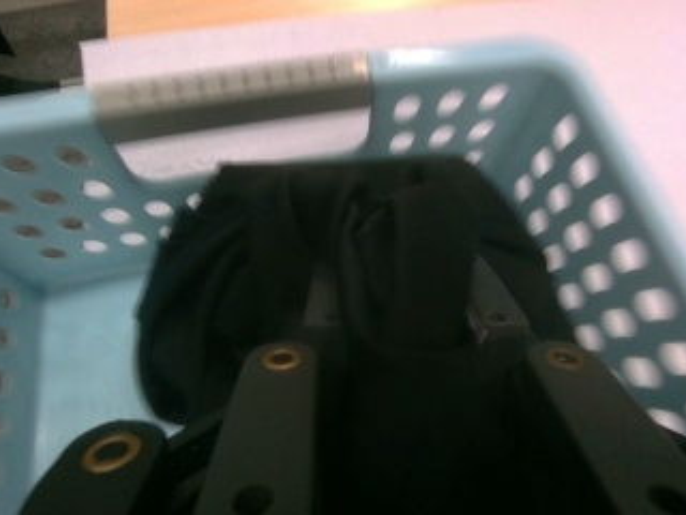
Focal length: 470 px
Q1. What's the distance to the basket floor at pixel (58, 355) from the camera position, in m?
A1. The depth is 0.179m.

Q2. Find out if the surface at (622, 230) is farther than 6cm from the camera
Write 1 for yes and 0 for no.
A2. 1

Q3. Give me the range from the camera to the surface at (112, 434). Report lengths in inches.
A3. Maybe 2.4in.

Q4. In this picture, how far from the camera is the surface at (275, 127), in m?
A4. Looks like 0.147m.

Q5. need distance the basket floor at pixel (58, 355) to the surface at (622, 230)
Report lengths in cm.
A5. ~19.9cm

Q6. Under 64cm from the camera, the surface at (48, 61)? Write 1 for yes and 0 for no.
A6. 0

